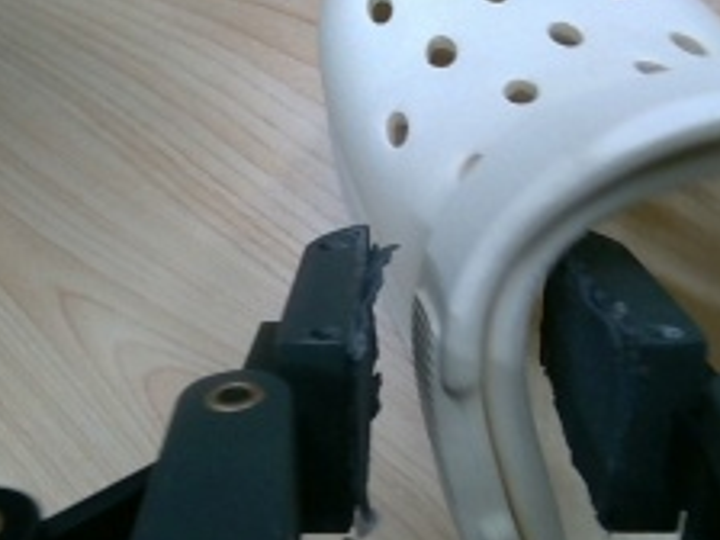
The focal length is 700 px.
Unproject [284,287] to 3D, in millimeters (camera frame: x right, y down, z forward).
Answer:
(-22, 5, 210)

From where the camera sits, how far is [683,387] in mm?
70

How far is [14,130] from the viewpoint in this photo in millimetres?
271

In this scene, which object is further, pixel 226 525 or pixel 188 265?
pixel 188 265

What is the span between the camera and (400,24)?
0.478ft

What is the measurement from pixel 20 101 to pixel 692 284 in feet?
0.831

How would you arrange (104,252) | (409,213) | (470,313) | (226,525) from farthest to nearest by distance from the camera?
1. (104,252)
2. (409,213)
3. (470,313)
4. (226,525)

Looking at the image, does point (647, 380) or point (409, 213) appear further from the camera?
point (409, 213)

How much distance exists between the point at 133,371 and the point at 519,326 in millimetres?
155

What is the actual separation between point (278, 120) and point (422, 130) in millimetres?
127

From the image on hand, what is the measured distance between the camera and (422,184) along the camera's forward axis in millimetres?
110

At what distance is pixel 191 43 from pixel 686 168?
22.4 centimetres

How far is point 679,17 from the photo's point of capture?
0.424ft

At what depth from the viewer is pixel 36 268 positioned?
0.240 meters

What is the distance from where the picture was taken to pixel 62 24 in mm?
291

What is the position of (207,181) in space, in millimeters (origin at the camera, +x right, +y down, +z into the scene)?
(-50, -29, 235)

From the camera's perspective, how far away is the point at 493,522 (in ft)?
0.291

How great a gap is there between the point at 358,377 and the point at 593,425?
0.028m

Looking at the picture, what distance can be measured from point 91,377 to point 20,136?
0.110 metres

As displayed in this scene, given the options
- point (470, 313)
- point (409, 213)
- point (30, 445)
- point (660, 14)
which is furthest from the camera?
point (30, 445)

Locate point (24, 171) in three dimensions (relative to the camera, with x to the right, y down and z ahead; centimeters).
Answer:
(-12.2, -3.6, 26.0)

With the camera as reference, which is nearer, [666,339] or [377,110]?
[666,339]

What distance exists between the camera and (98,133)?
0.259 metres
